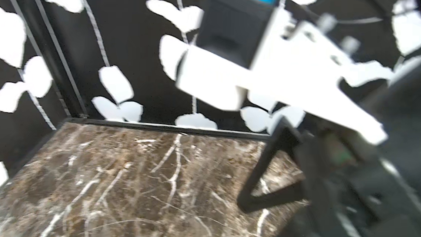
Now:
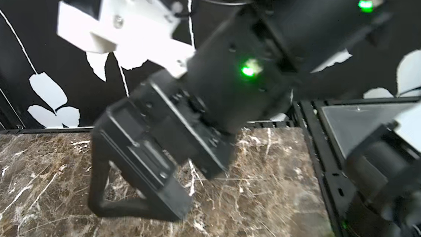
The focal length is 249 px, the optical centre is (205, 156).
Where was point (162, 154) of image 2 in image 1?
moved
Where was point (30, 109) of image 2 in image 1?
[95, 99]
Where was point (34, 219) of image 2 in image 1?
[101, 216]
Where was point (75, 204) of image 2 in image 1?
[141, 206]
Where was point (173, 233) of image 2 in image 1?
out of view
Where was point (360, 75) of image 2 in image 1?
out of view
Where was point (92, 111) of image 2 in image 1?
[157, 110]
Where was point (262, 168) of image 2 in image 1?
hidden
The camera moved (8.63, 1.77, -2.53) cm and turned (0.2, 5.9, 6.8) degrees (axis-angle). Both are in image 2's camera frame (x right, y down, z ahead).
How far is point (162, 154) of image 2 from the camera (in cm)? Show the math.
Same point in image 1: it moved, so can't triangulate
Depth by eye ~ 13.7 cm
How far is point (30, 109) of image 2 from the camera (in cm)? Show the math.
Same point in image 1: (95, 99)
Lens distortion: small, but non-square pixels can throw off triangulation
Depth by eye ~ 65.4 cm
